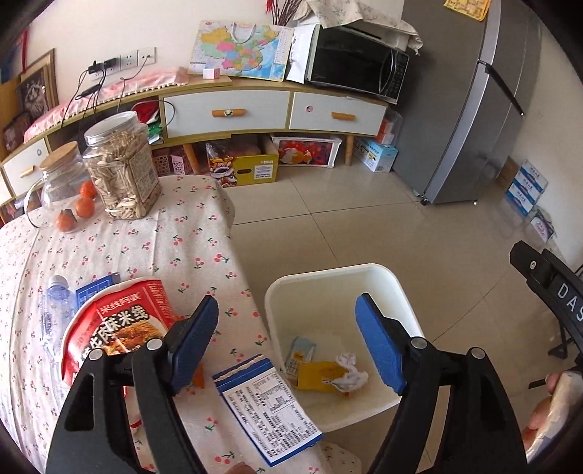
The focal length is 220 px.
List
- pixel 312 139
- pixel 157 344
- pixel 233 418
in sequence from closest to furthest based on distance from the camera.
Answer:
1. pixel 157 344
2. pixel 233 418
3. pixel 312 139

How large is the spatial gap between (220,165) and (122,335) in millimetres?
772

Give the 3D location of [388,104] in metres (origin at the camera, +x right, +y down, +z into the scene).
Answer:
(0.486, -0.655, 0.855)

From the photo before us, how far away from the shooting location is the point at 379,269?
357 mm

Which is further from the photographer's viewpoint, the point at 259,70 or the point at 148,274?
the point at 259,70

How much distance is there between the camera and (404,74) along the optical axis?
683mm

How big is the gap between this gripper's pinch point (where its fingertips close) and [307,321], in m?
0.349

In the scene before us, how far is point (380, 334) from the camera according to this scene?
8.2 cm

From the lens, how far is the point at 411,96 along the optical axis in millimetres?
846

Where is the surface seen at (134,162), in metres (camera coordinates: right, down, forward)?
(-0.208, -0.108, 0.241)

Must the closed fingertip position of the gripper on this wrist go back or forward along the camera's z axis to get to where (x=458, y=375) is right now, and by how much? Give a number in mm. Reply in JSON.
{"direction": "back", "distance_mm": 77}

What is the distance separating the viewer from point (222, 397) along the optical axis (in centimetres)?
16.7

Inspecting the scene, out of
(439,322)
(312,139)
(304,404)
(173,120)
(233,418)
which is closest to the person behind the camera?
(233,418)

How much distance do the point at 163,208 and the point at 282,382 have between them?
0.969ft

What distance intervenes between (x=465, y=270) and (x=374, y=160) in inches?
29.28

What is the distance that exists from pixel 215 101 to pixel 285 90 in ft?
0.869

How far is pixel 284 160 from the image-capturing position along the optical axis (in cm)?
100.9

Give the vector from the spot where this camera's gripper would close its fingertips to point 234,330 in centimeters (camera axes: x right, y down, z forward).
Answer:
(-5.5, 5.8, 8.7)

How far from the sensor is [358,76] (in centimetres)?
68.7

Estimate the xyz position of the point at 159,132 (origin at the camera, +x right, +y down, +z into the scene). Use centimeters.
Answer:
(-46.4, -39.5, 65.2)

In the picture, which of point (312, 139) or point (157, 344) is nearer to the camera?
point (157, 344)

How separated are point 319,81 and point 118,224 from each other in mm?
790

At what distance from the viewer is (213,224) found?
31.4 centimetres

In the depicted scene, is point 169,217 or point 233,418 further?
point 169,217

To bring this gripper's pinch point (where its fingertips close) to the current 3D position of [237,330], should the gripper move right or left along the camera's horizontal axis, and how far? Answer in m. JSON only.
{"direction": "left", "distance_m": 0.052}

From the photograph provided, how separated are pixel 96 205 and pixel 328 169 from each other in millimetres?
1002

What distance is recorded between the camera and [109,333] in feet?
0.388
